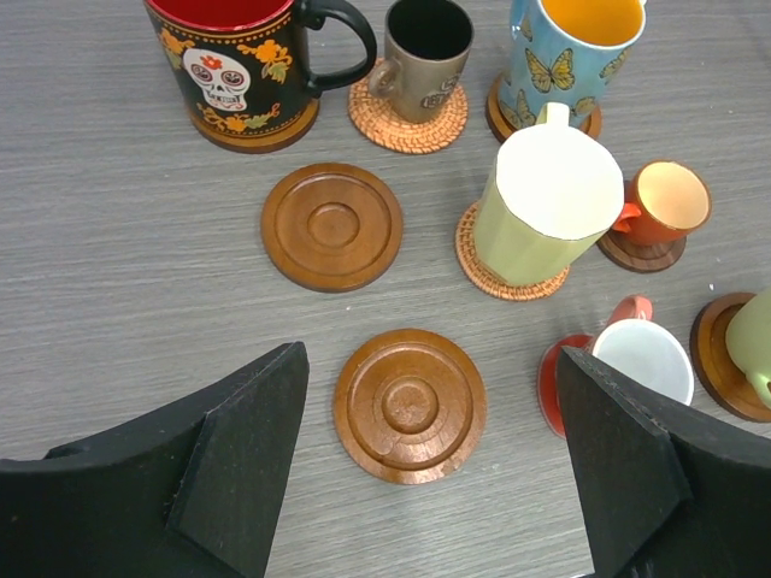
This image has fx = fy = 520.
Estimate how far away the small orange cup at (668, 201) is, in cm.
41.6
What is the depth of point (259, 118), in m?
0.40
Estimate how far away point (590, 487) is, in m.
0.12
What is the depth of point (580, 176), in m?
0.33
